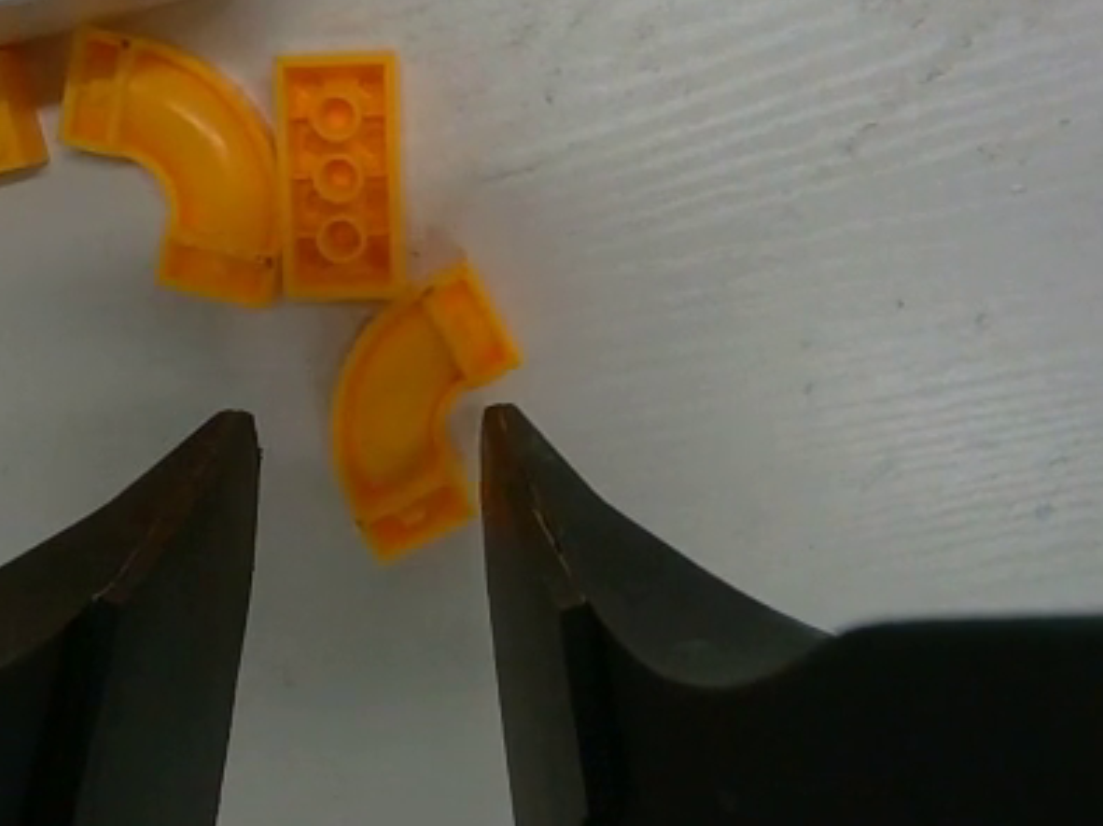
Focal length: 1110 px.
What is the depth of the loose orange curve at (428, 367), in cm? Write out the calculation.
Real span ≈ 4.5 cm
Edge pixels: (372, 549), (462, 261)
Span in pixels = √((462 - 372)² + (549 - 261)²) = 302 px
Depth = focal length · real span / span in pixels = 1110 · 4.5 / 302 = 16.5 cm
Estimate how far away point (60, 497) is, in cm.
16.6
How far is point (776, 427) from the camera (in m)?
0.159
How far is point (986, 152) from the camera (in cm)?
15.0
